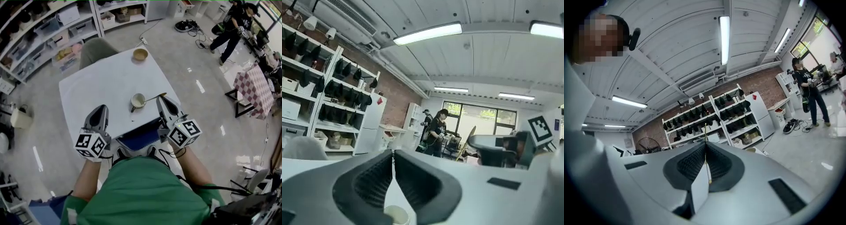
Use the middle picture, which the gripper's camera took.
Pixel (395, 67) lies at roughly 3.14 m from the camera.
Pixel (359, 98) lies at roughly 1.86 m from the camera.
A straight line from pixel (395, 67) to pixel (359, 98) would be 1.81 m long.
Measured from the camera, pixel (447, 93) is 5.81 m away.
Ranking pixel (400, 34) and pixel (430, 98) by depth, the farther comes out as pixel (430, 98).
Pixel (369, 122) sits 2.36 m from the camera.
